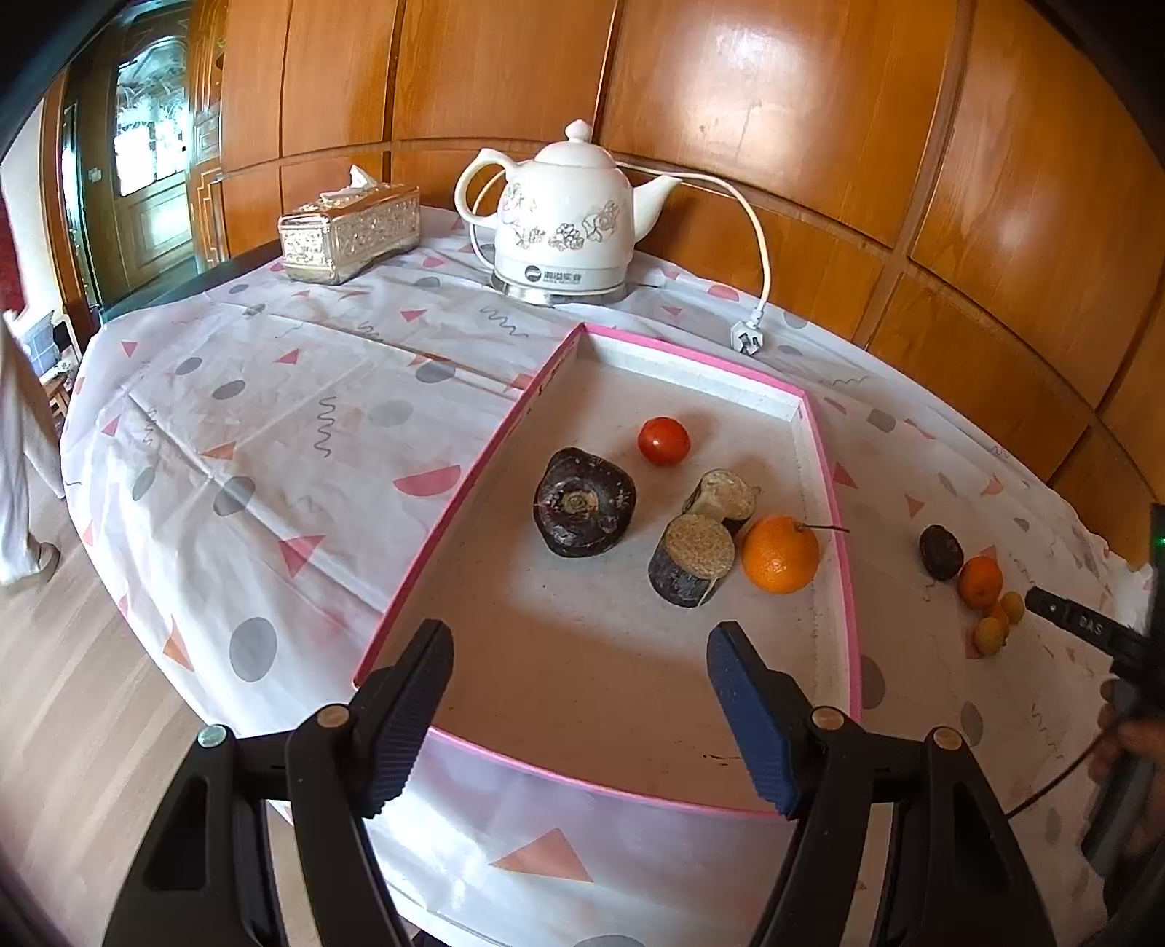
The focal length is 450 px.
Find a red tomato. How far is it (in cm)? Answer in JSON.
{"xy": [665, 442], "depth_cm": 24.8}
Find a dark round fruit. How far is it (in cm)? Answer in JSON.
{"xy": [940, 551], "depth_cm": 24.1}
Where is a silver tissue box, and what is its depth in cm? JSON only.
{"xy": [337, 234], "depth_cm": 38.8}
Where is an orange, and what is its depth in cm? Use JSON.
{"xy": [778, 551], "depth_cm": 19.2}
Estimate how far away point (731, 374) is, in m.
0.316
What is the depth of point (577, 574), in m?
0.203
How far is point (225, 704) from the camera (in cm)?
13.7
